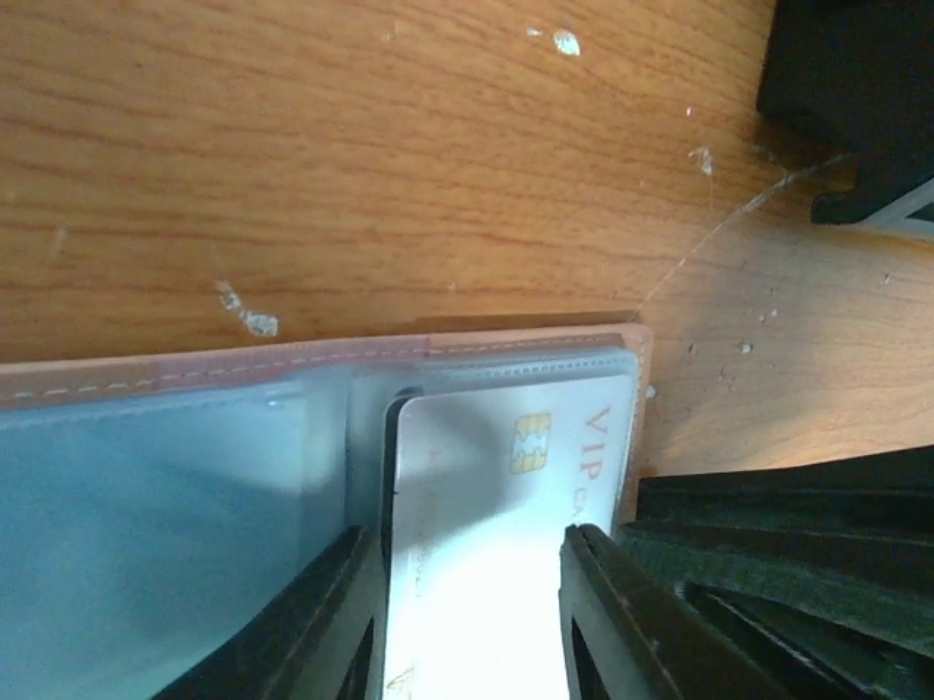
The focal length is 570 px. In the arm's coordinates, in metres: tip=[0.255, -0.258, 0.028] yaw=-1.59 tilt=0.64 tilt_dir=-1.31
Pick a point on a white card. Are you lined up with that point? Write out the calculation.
White card: at (501, 467)
Where the gripper would land if lowered straight down: (450, 543)
Offset right in the image ≈ 0.011 m
Offset up in the image ≈ 0.011 m
Image right, in the arm's axes = (cos(yaw), sin(yaw)) = (cos(-1.59), sin(-1.59)) = (-0.019, -1.000)
Image up, in the arm's axes = (-sin(yaw), cos(yaw)) = (1.000, -0.019)
Move = offset right × image right + offset up × image up = 0.011 × (-0.019, -1.000) + 0.011 × (1.000, -0.019) = (0.011, -0.011) m
Goal = tip + move = (0.255, -0.258) + (0.011, -0.011) = (0.266, -0.269) m
Length of the move = √(0.011² + (-0.011)²) = 0.016 m
Lined up (within 0.02 m)? 0.016 < 0.02, so yes
